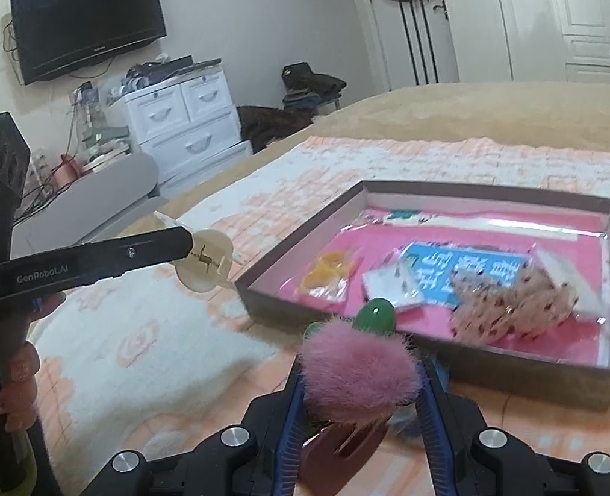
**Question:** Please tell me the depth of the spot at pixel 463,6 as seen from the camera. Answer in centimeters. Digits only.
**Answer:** 201.9

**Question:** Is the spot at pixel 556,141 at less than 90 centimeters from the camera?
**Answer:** Yes.

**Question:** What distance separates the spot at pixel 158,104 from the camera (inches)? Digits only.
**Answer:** 56.0

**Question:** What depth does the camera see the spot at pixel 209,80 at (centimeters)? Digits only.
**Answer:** 159.3

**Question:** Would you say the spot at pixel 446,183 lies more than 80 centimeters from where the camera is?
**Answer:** No.

